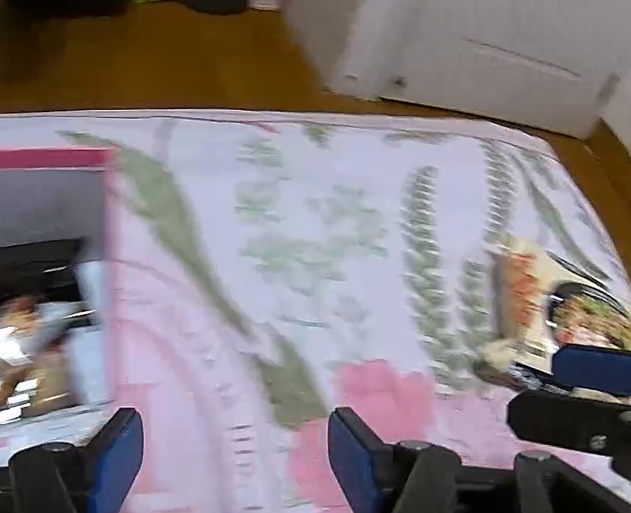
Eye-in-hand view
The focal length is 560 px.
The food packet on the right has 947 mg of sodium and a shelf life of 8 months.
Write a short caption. Gripper fingers reach over a floral cloth holding a food packet and a pink-edged container.
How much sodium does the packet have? 947 mg
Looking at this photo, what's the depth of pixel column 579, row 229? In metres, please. 0.540 m.
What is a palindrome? A palindrome is a word or phrase that reads the same forwards and backwards.
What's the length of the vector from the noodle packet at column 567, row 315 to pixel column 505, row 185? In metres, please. 0.184 m.
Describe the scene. A surface covered with a white cloth printed with pink flowers and green leaves is seen from above. A pink-edged container with shiny items inside is on the left, and a food packet lies on the right near black and blue gripper fingers. Behind it are a brown floor and a white door or panel.
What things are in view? Floral cloth, pink-edged container, food packet, gripper fingers, brown floor, white panel
